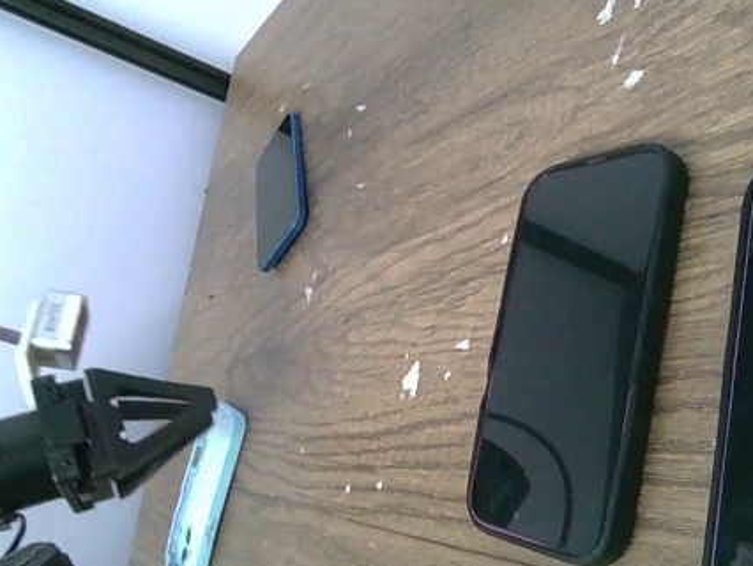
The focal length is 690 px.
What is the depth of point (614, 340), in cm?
23.8
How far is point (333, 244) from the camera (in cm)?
48.1
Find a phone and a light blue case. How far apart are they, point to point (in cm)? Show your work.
Phone: at (577, 345), depth ≈ 25.2 cm
Light blue case: at (207, 480), depth ≈ 56.4 cm
Difference in the image plane ≈ 24.6 cm
Depth difference = 56.4 - 25.2 = 31.2 cm
Total distance = sqrt(difference in the image plane^2 + depth difference^2) = sqrt(24.6^2 + 31.2^2) = 39.7 cm
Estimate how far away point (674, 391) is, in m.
0.227
